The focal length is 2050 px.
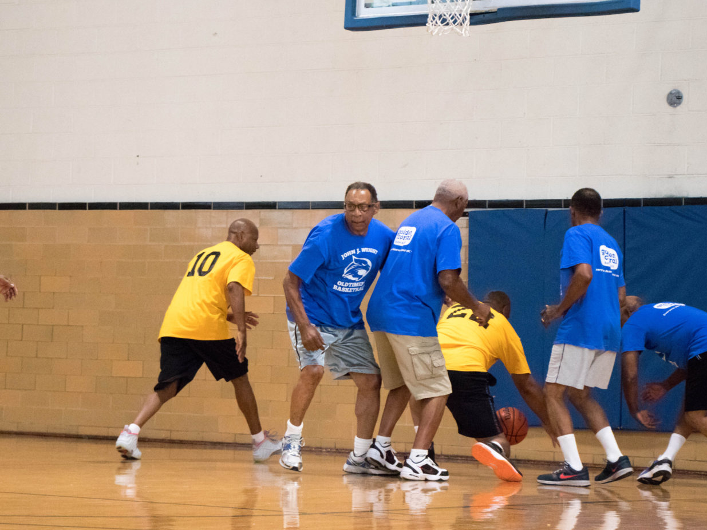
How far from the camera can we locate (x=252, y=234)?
14.2 m

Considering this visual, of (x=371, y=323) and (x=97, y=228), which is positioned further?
(x=97, y=228)

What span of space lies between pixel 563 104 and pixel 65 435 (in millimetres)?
5627

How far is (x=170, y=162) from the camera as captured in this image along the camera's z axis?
738 inches

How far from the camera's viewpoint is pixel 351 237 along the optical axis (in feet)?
41.0

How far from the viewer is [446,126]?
1716 cm

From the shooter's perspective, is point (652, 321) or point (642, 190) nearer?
point (652, 321)

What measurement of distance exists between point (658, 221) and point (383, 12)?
8.67 feet

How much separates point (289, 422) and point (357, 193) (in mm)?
1499

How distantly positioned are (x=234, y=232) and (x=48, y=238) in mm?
5357

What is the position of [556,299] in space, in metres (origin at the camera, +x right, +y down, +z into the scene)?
(1.59, 0.27, 16.16)

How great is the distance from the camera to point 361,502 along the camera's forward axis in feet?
31.0

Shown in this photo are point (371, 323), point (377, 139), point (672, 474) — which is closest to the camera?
point (371, 323)

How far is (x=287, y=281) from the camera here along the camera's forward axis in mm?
12412

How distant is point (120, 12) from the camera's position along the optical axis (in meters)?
19.2

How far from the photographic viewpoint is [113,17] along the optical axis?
63.2ft

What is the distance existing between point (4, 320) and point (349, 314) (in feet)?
24.3

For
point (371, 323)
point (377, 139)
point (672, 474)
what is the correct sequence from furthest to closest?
1. point (377, 139)
2. point (672, 474)
3. point (371, 323)

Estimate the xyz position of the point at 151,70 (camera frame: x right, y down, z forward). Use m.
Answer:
(-1.87, -1.80, 18.97)

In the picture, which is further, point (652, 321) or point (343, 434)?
point (343, 434)

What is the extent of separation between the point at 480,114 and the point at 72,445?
4346mm

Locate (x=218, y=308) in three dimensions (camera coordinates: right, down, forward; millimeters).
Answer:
(-916, 298, 13987)

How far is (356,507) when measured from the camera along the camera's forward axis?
9.08 meters
